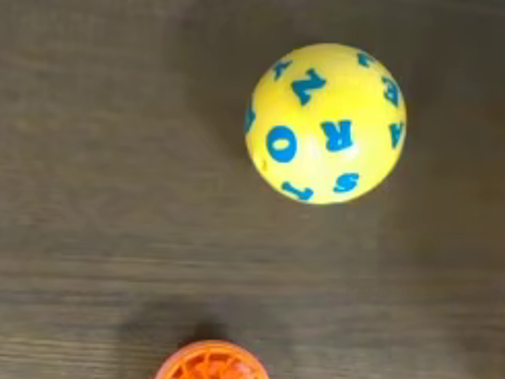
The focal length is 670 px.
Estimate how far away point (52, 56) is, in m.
0.30
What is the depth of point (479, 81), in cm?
33.2
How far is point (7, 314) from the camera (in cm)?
29.2
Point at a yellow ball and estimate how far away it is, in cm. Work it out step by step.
Location: (324, 120)
Edges: (246, 123), (405, 123)
Size in the image = 405 - 246 = 159 px
Physical size ~ 6.2 cm
Depth = focal length * physical size / size in the image = 670 * 6.2 / 159 = 26.1 cm
